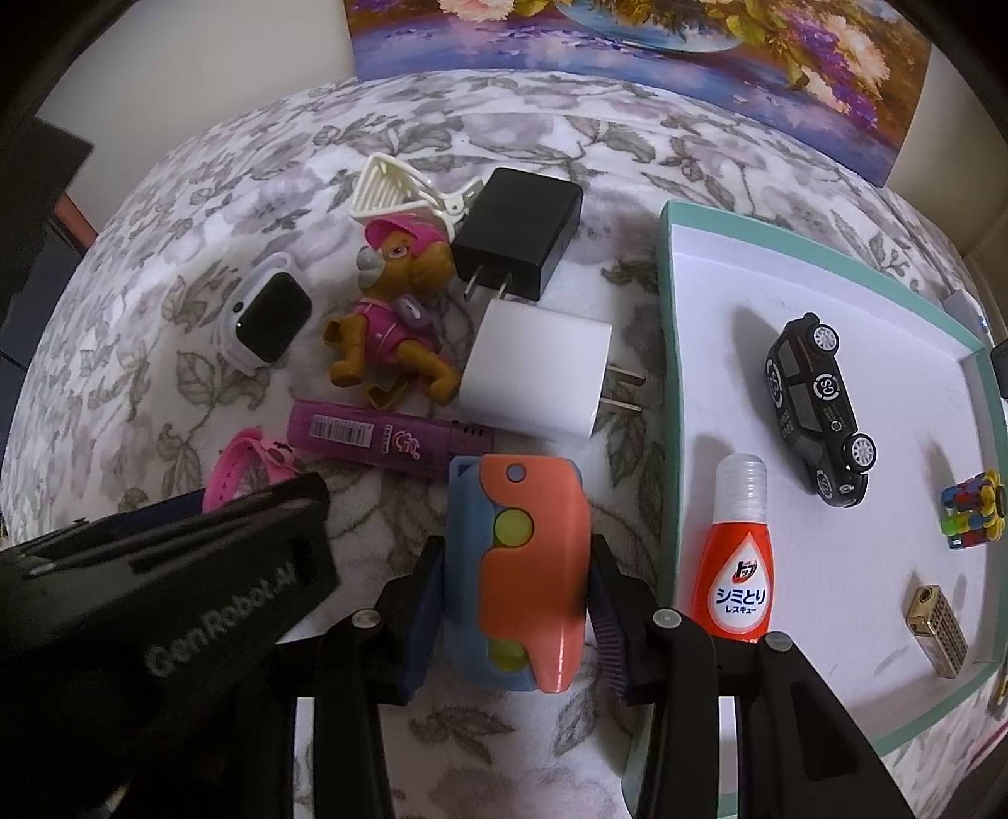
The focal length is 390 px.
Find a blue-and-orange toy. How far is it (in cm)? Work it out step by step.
Position in the image: (520, 516)
Edge pixels: (445, 569), (587, 575)
Size in pixels = √((587 - 445)² + (575 - 569)²) = 142 px
Physical size ≈ 3.9 cm
Distance = focal length · physical size / size in pixels = 390 · 3.9 / 142 = 10.7 cm
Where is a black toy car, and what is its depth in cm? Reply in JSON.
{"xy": [817, 422], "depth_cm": 10.2}
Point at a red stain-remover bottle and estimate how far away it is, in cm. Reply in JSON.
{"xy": [733, 593], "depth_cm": 9.6}
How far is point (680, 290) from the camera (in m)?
0.148
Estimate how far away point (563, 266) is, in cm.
15.7
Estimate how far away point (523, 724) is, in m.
0.106
